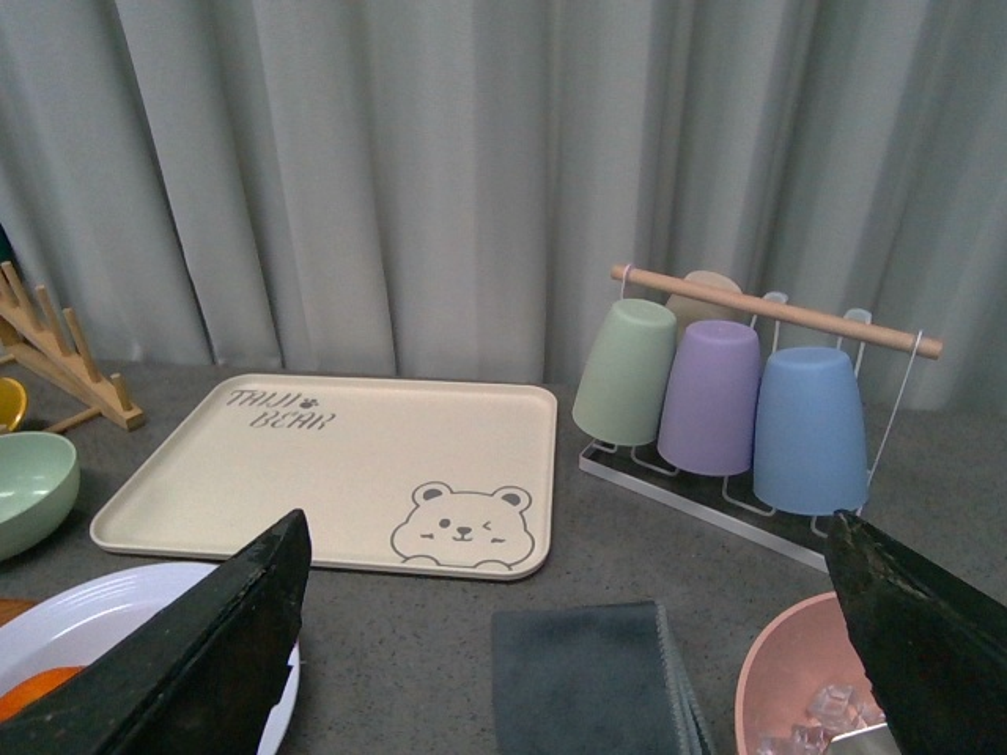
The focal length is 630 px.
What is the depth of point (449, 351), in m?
0.721
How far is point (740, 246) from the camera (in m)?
0.641
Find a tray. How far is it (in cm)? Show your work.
Position in the image: (414, 475)
Opposite edges: (148, 460), (551, 485)
Apparent size = sqrt((551 - 148)**2 + (485 - 460)**2) = 404 px
True size ~ 38.0 cm
Distance from the camera = focal length * true size / apparent size = 630 * 38.0 / 404 = 59.3 cm
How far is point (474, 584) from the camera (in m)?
0.469
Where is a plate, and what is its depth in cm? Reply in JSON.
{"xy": [74, 628], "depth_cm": 40.8}
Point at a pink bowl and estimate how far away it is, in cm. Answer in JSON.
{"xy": [781, 669], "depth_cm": 33.4}
